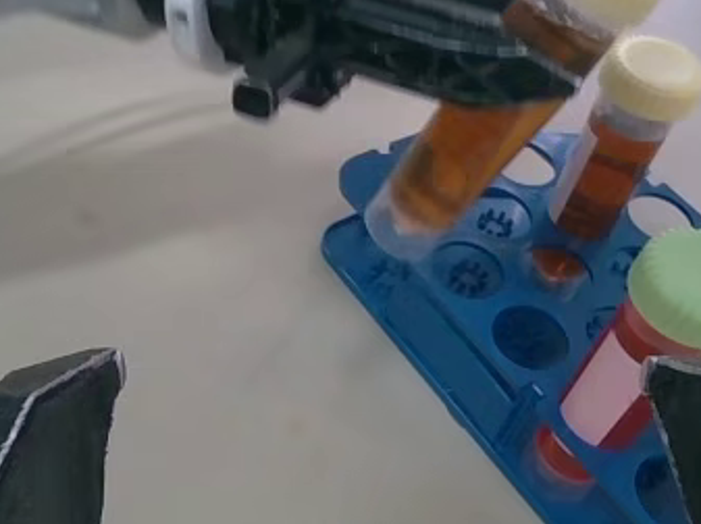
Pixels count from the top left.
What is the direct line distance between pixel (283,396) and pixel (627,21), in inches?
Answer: Approx. 7 in
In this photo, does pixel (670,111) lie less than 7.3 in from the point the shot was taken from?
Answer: Nope
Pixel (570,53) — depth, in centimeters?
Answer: Approx. 24 cm
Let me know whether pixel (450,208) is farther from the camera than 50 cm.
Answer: Nope
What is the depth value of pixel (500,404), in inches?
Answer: Approx. 12 in
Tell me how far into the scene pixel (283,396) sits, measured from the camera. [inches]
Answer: Approx. 12 in
